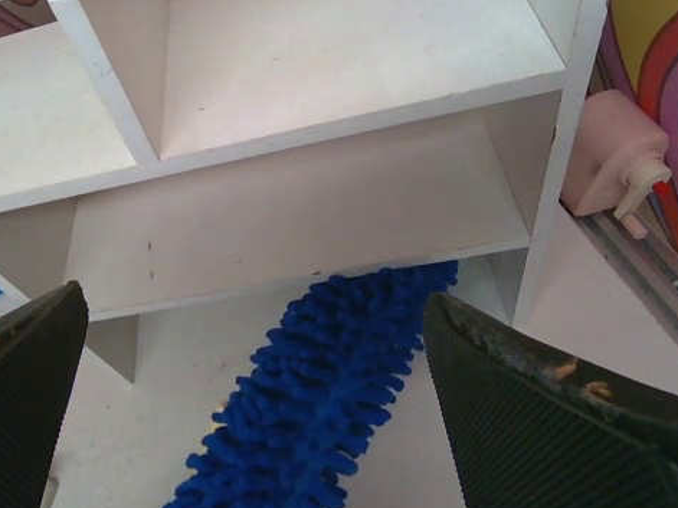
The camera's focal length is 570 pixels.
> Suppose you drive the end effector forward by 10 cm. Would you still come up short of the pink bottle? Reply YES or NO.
YES
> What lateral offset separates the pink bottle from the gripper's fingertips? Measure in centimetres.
Right: 26.4 cm
